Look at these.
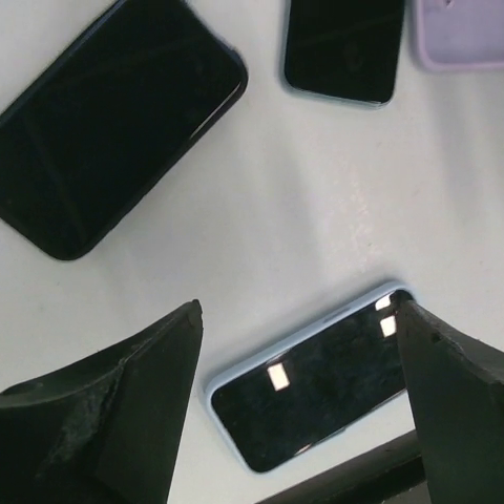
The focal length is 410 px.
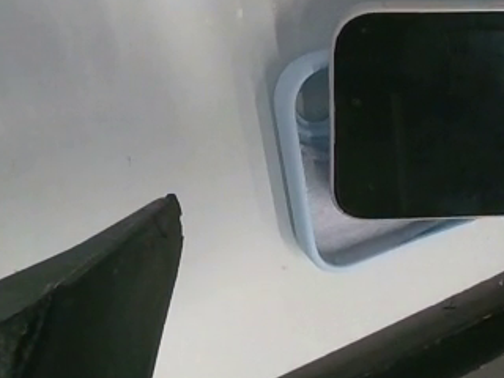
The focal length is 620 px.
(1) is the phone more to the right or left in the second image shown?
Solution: right
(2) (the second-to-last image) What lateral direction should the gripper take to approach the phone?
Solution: left
